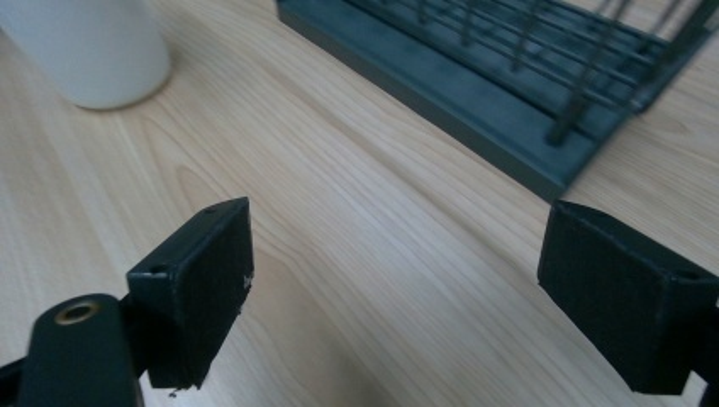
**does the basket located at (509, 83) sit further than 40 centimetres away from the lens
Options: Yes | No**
No

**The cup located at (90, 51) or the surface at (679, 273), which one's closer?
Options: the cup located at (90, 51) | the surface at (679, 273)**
the surface at (679, 273)

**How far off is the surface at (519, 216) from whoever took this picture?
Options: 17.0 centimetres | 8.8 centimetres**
17.0 centimetres

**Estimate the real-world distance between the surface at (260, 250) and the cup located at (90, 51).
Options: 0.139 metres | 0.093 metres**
0.139 metres

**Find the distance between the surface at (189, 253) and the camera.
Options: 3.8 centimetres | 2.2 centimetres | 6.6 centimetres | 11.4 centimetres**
6.6 centimetres

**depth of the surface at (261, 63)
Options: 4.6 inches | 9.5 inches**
9.5 inches

